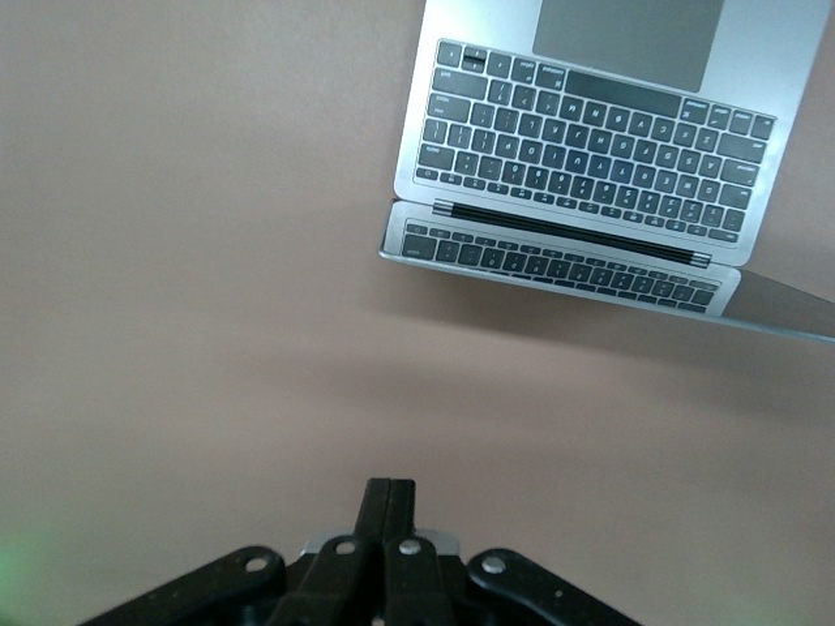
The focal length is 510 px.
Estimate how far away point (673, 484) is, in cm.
46.8
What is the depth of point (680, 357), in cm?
44.1
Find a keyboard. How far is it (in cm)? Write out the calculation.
Pixel: (517, 127)
Opposite edges: (426, 109), (755, 181)
Size in the image = sqrt((755 - 426)^2 + (181 - 109)^2) = 337 px
Physical size ≈ 27.2 cm
Distance = focal length * physical size / size in the image = 510 * 27.2 / 337 = 41.2 cm
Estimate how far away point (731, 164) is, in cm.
40.2
